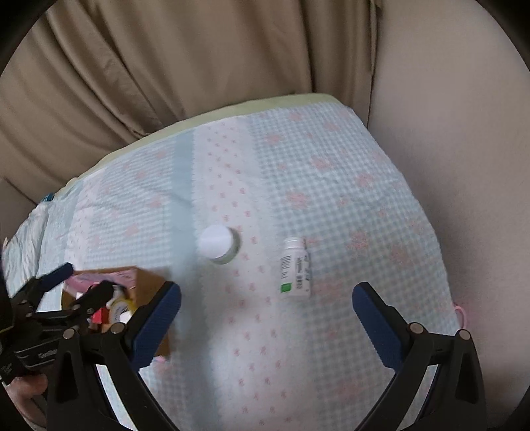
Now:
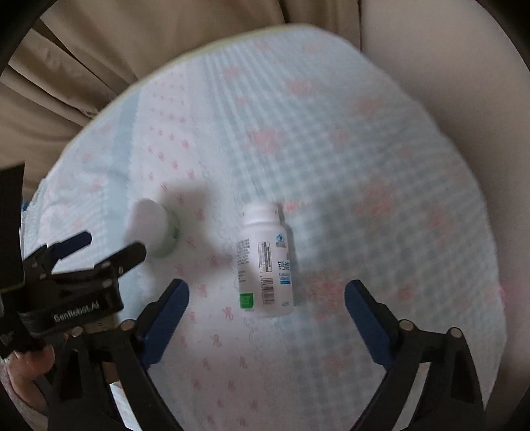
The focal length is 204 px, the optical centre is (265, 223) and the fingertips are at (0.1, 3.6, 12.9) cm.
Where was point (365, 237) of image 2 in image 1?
[351, 261]
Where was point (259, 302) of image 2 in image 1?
[294, 288]
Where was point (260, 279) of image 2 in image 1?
[295, 276]
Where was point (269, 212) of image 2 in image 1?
[300, 242]
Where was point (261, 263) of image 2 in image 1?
[296, 268]
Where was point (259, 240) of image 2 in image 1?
[296, 256]
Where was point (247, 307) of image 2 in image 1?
[287, 290]
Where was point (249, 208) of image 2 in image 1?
[288, 240]
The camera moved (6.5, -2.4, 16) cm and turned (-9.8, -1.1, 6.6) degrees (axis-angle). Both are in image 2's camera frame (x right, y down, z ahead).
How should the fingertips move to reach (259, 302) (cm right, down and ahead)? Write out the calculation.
Same point in image 1: (294, 288)
Lens distortion: small
Without the rotation = (294, 288) rotated by (9.8, 1.1, -6.6) degrees = (302, 248)
Parallax in y = 248 - 302 = -54 px
Pixels from centre = 248 - 223 = 25 px
Depth = (focal length · move down - pixels from centre · move ahead) / parallax = (204 · (-2.4) - 25 · 16) / (-54) = (-489.6 - 400) / (-54) = -889.6 / (-54) = 16.5 cm
Right of the camera ≈ -0.5 cm
Down from the camera ≈ 6.7 cm
Offset = (right, down, depth) - fingertips = (-0.5, 6.7, 16.5) - (0.1, 3.6, 12.9) = (-0.6, 3.1, 3.6) cm
Would closing now pinch that exact spot? no
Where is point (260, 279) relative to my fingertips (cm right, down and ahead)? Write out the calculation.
Same point in image 1: (295, 276)
Lens distortion: small
Without the rotation = (295, 276) rotated by (9.8, 1.1, -6.6) degrees = (302, 236)
Parallax in y = 236 - 279 = -43 px
Pixels from centre = 236 - 223 = 13 px
Depth = (focal length · move down - pixels from centre · move ahead) / parallax = (204 · (-2.4) - 13 · 16) / (-43) = (-489.6 - 208) / (-43) = -697.6 / (-43) = 16.2 cm
Right of the camera = (x - centre x) · depth / focal length = (260 - 265) · 16.2 / 204 = -0.4 cm
Down from the camera = (y - centre y) · depth / focal length = (279 - 223) · 16.2 / 204 = 4.4 cm
Offset = (right, down, depth) - fingertips = (-0.4, 4.4, 16.2) - (0.1, 3.6, 12.9) = (-0.5, 0.8, 3.3) cm
Would closing now pinch that exact spot? no
